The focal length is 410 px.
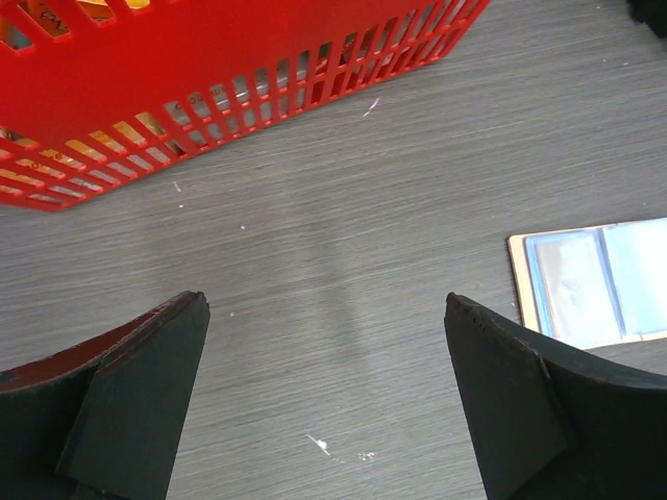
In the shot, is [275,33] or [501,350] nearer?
[501,350]

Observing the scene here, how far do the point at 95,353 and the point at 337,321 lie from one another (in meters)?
0.256

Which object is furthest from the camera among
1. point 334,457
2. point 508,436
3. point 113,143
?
point 334,457

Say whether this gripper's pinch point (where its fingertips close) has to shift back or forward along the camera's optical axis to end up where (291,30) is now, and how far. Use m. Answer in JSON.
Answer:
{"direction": "forward", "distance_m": 0.079}

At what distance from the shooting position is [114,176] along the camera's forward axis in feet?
1.007

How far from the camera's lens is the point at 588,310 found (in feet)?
1.129

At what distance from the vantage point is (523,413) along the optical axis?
0.293 feet

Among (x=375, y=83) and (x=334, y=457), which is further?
(x=375, y=83)

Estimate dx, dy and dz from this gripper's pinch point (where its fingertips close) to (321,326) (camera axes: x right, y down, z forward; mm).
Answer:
(-7, 42, 186)

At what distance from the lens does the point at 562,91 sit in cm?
38.3

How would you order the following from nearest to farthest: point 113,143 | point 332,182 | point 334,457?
point 113,143
point 334,457
point 332,182

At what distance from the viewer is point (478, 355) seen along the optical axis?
0.378 ft

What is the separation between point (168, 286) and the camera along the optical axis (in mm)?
332

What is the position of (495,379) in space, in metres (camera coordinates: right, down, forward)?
(0.041, 0.033, 0.104)

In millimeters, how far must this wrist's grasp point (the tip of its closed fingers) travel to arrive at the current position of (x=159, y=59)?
151

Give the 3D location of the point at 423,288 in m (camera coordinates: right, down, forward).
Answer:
(0.075, 0.030, 0.345)

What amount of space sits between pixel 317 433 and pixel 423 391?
92 millimetres

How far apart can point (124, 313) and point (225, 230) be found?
104 mm

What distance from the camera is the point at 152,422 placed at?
104 mm

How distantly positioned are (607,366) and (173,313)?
0.109m

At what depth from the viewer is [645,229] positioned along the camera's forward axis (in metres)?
0.361

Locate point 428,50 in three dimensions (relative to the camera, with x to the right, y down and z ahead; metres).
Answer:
(0.080, -0.172, 0.346)

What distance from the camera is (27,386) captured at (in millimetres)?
66

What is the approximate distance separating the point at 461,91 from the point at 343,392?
0.944 ft

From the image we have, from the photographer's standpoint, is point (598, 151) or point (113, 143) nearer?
point (113, 143)

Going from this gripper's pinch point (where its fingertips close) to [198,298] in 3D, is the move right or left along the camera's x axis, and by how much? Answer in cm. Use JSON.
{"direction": "left", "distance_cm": 4.3}

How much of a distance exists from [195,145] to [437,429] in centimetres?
29.7
